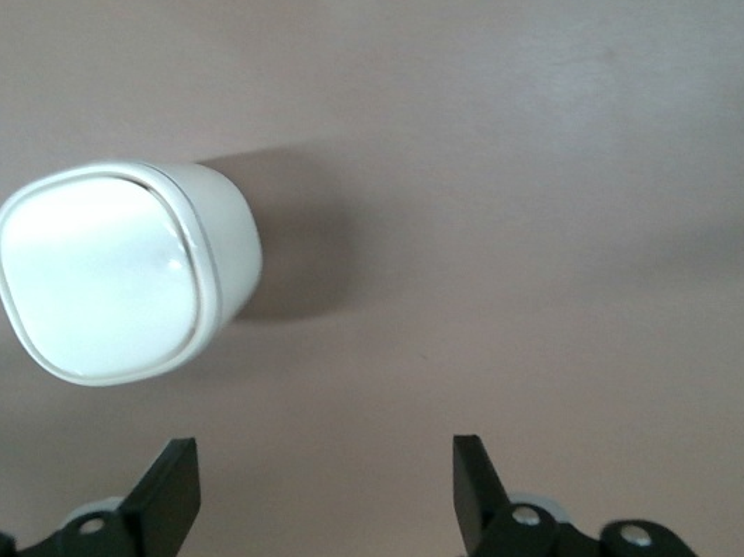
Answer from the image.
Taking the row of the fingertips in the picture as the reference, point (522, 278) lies above it.
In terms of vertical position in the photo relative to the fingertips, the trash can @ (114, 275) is further up.
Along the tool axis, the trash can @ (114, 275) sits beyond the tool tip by 16.0 cm.
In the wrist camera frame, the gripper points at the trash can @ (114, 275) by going up.
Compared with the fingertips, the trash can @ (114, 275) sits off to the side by 13.5 cm left.
